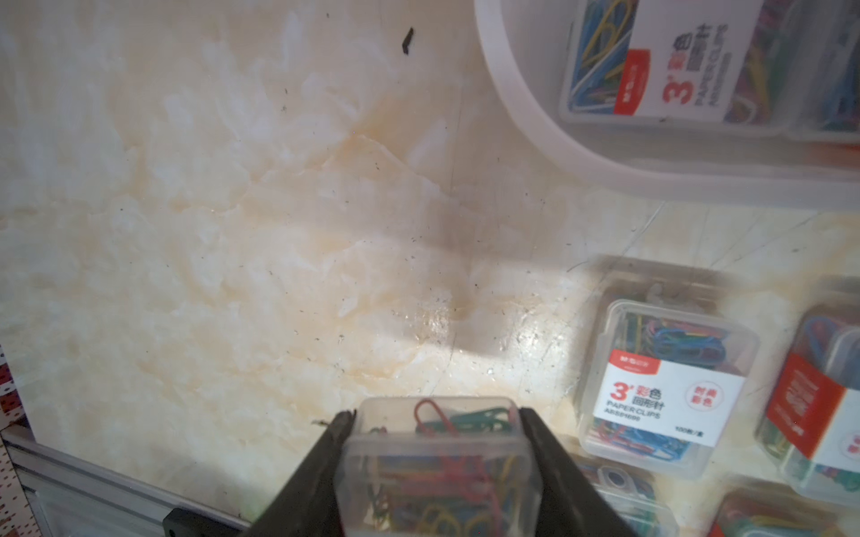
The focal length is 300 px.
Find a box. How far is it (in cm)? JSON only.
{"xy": [673, 359], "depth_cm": 12.0}
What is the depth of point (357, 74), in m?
0.144
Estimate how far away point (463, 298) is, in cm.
16.1
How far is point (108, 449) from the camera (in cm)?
27.7
